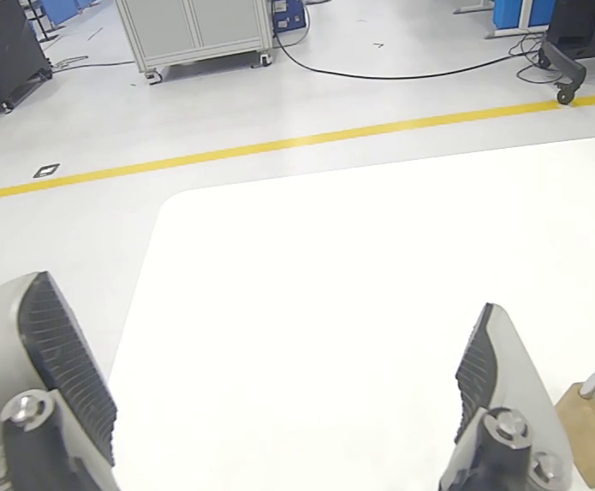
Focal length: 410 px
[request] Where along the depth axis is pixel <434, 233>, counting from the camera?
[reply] 14.2 inches
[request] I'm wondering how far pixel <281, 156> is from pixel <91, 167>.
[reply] 39.6 inches
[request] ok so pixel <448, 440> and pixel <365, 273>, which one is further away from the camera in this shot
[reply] pixel <365, 273>
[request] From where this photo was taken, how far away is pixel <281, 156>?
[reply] 77.0 inches
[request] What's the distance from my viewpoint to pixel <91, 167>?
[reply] 83.5 inches
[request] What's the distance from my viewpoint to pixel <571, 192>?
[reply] 14.9 inches
